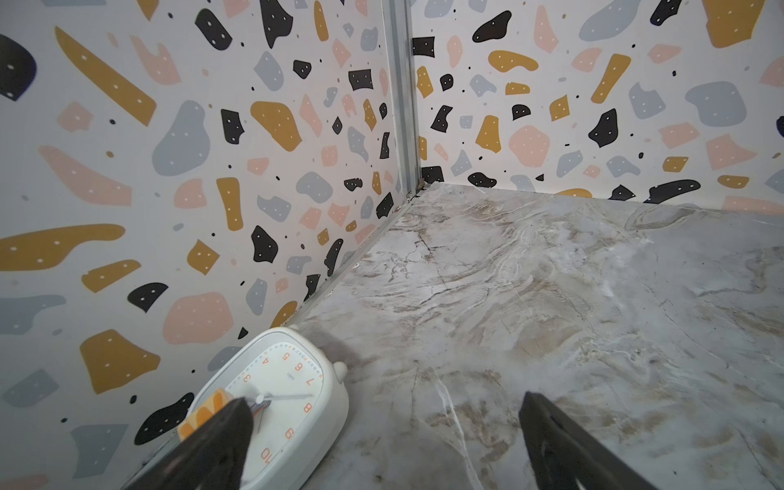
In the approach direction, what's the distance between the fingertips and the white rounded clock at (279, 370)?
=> 3.5 in.
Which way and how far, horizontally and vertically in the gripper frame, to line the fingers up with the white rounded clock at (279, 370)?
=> 3.1 in left; 2.9 in down.
